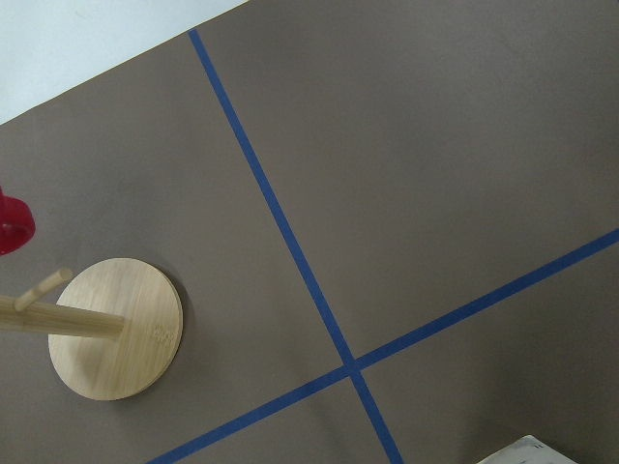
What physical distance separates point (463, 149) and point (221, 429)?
0.335 meters

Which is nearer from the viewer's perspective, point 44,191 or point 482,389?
point 482,389

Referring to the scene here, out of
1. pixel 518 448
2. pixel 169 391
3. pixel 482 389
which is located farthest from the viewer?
pixel 169 391

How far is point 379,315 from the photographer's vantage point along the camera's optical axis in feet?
1.298

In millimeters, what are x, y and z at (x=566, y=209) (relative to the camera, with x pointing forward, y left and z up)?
(398, -227, 22)

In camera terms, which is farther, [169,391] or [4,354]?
[4,354]

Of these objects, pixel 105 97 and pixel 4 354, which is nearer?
pixel 4 354

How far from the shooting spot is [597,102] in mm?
420

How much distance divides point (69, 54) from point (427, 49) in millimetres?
509

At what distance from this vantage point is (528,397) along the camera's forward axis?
0.364 metres

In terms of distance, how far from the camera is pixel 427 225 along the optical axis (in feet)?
1.350

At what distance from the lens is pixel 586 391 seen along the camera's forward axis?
359mm

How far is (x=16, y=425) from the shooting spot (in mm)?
413

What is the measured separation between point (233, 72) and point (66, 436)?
390mm

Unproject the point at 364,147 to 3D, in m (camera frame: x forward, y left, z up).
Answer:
(0.440, -0.053, 0.085)

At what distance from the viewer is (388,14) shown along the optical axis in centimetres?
47.6

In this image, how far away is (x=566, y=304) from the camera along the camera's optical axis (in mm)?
378

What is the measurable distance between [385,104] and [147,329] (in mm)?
312

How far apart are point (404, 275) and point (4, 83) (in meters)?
0.635

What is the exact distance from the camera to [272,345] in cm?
40.1

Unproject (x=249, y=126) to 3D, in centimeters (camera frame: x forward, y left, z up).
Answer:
(46.3, 6.3, 11.2)

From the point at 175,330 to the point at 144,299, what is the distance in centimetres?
4.3

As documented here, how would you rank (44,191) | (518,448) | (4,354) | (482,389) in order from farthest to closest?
(44,191)
(4,354)
(482,389)
(518,448)
